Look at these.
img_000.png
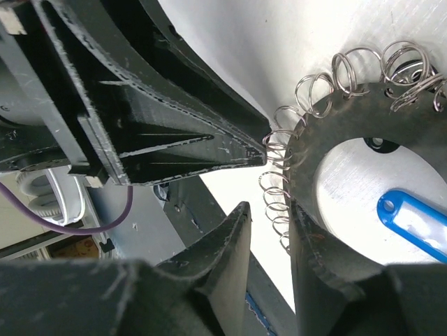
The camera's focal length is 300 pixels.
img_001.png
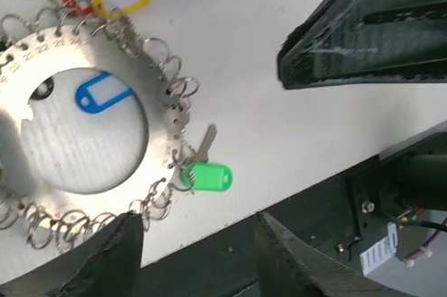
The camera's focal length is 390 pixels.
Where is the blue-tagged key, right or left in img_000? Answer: right
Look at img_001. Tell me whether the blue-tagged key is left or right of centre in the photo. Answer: left
